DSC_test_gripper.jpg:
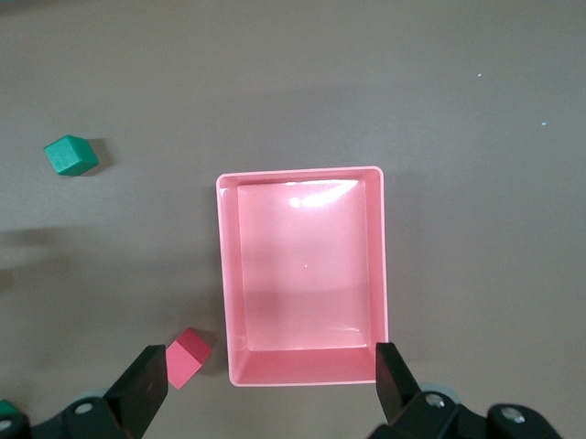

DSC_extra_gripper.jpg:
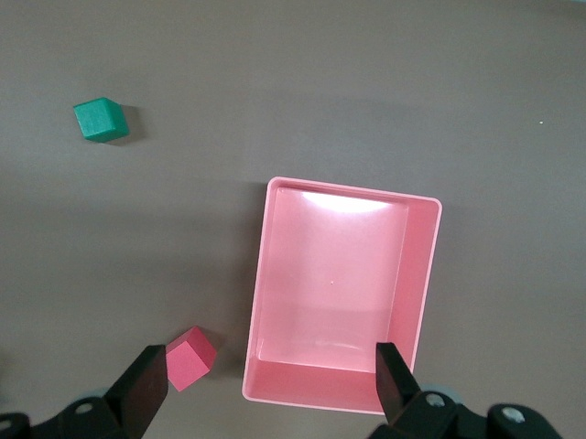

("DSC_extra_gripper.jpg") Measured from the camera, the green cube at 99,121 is 51 cm away.
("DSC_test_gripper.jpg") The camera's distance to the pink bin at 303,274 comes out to 61 cm.
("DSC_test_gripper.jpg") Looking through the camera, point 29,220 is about 63 cm away.
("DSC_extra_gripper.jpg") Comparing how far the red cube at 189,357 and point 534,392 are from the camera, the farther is point 534,392.
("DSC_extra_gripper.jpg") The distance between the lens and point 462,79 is 56 cm.
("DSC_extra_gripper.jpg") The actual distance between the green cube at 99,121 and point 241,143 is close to 21 cm.
